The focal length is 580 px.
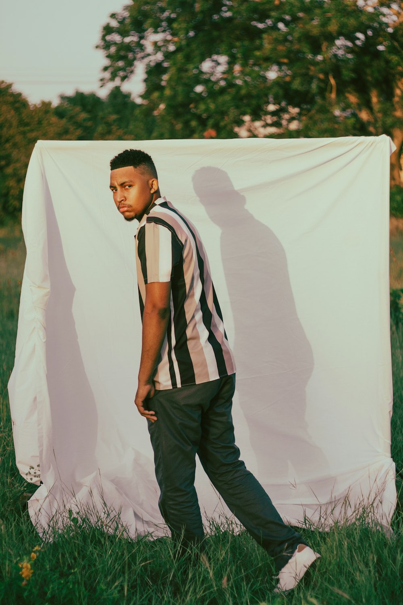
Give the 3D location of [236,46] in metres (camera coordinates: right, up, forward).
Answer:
(1.11, 8.17, 18.42)

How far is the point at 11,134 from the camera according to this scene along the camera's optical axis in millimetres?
26719

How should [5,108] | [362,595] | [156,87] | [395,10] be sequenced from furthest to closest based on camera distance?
[5,108] → [156,87] → [395,10] → [362,595]

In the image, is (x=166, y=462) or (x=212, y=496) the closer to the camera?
(x=166, y=462)

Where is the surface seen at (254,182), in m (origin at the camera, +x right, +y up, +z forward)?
(0.30, 0.69, 3.30)

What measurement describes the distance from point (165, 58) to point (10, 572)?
20043 millimetres

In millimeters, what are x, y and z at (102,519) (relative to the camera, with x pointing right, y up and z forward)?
(-480, -1058, 2812)

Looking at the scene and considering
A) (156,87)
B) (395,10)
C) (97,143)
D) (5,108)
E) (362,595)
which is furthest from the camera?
(5,108)

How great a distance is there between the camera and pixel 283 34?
1728cm

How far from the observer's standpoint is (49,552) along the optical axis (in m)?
2.46

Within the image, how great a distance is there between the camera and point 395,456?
143 inches

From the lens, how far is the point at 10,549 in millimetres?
2414

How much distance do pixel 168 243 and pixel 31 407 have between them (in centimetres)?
135

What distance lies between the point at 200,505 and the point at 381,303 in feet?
5.06

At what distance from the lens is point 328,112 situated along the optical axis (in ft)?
58.8

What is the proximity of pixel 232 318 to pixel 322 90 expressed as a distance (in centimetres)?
1724

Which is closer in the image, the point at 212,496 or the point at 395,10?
the point at 212,496

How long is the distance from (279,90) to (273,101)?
0.89 metres

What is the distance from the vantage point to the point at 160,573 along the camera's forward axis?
2324 mm

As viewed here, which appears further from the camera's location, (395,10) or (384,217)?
(395,10)

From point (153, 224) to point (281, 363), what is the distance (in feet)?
5.08

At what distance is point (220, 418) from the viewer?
241cm

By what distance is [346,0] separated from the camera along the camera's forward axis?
16.4m
